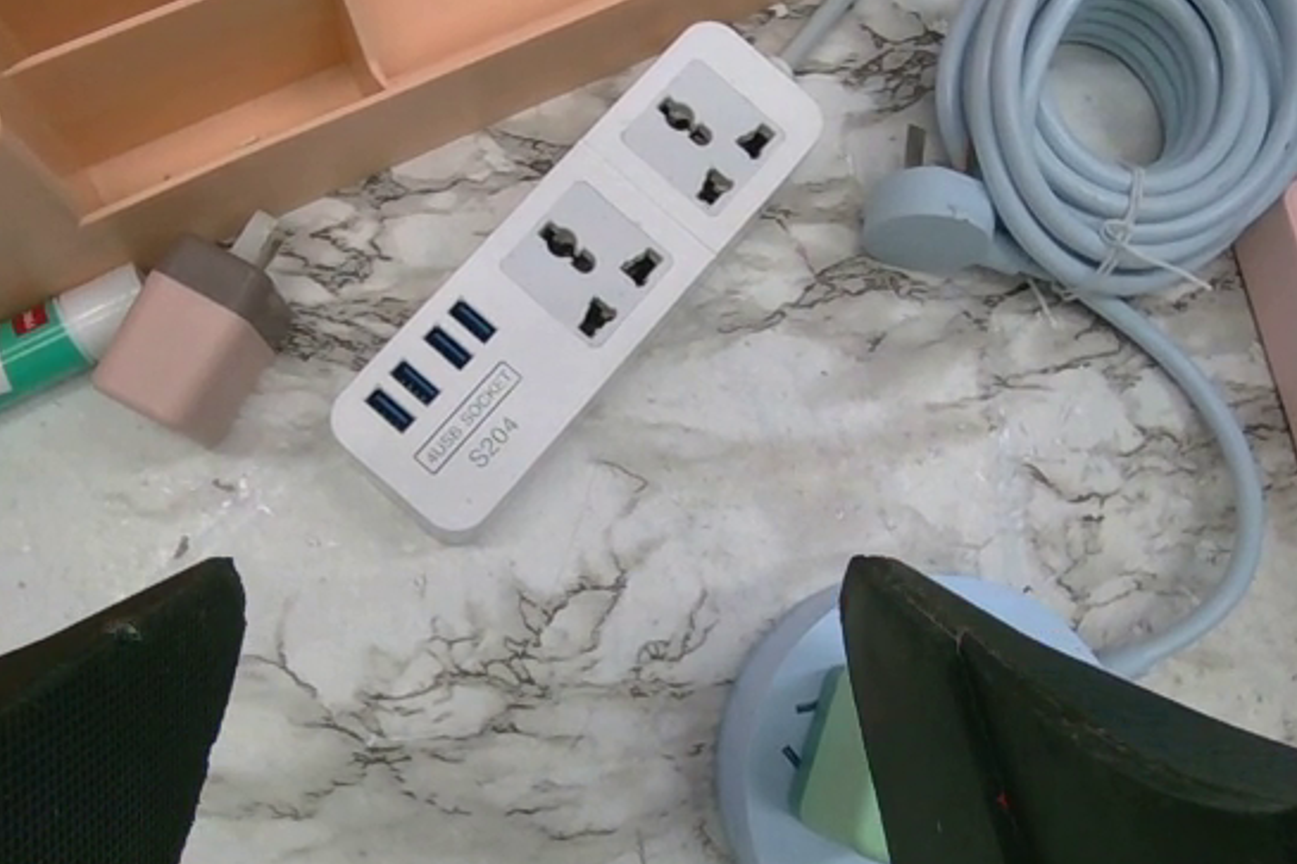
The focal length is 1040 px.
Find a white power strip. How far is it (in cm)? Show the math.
Position in the image: (474, 389)
Edge pixels: (384, 487), (780, 68)
Size in pixels = √((780 - 384)² + (487 - 68)²) = 577 px
Physical size ≈ 15.8 cm
Depth = focal length · physical size / size in pixels = 1040 · 15.8 / 577 = 28.5 cm
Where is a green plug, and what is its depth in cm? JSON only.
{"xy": [831, 781], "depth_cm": 23.1}
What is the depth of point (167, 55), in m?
0.249
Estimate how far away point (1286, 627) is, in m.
0.313
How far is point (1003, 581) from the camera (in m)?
0.304
